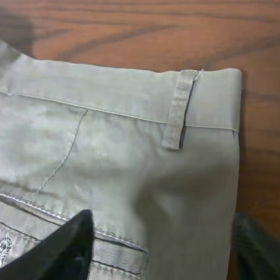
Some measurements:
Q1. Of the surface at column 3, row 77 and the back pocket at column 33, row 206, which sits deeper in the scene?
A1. the surface at column 3, row 77

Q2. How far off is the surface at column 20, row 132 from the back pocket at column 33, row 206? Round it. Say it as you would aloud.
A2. two inches

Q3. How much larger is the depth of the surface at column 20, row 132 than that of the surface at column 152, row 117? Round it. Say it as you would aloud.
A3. one inch

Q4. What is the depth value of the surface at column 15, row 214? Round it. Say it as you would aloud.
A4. six inches

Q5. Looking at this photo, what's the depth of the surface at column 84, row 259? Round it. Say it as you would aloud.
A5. three inches

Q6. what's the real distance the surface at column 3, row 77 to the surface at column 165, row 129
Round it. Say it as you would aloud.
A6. six inches

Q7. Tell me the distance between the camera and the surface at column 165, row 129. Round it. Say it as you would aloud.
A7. six inches

